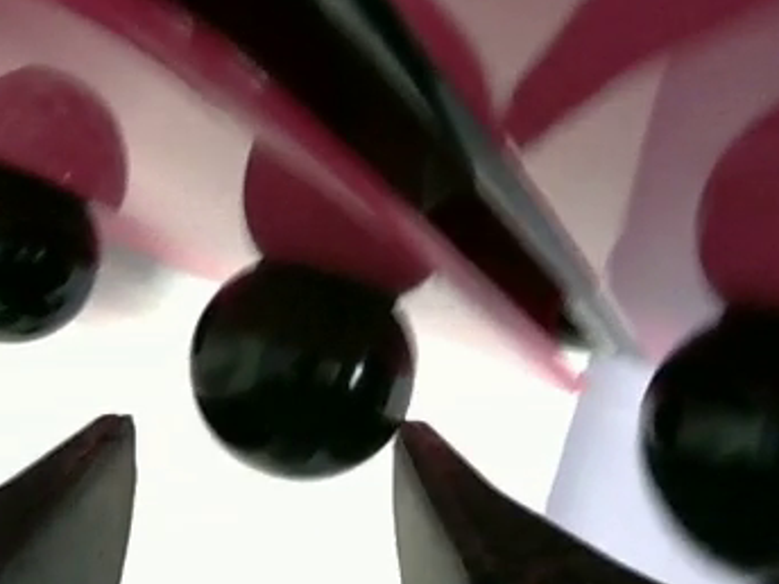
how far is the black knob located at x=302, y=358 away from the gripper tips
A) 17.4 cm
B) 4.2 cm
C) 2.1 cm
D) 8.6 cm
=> B
